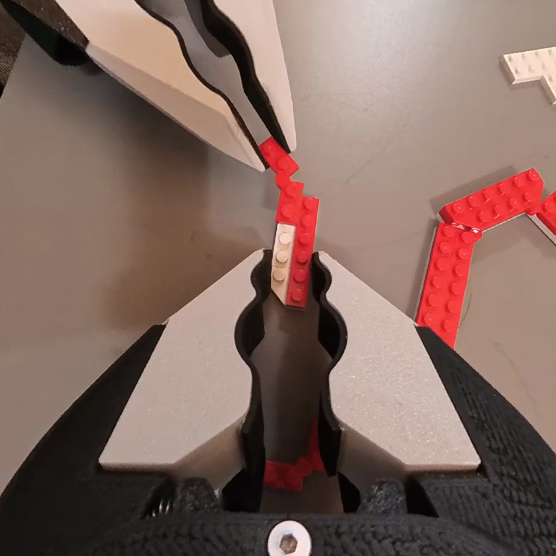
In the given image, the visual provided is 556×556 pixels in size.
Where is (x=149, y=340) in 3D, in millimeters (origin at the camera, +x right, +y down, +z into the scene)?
(-31, 16, 92)

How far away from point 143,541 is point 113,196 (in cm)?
14.3

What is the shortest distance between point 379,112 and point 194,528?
0.185m

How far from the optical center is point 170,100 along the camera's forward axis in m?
0.124

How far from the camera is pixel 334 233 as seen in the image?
0.530ft

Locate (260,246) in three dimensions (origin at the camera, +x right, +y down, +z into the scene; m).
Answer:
(-0.007, -0.013, 0.159)

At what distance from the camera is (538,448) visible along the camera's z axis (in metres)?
0.064

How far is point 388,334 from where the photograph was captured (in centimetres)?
9.2

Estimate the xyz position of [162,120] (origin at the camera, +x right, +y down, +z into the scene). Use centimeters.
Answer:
(-5.3, -7.2, 17.5)

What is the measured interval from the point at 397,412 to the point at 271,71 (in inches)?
4.46

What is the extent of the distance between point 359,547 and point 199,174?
152mm

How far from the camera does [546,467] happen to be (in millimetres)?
61

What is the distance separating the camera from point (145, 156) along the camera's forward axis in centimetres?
16.9

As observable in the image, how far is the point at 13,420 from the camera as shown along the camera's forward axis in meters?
0.134

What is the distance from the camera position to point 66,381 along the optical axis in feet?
0.457

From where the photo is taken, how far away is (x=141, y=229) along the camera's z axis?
15.9 centimetres

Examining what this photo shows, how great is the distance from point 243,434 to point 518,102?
212mm
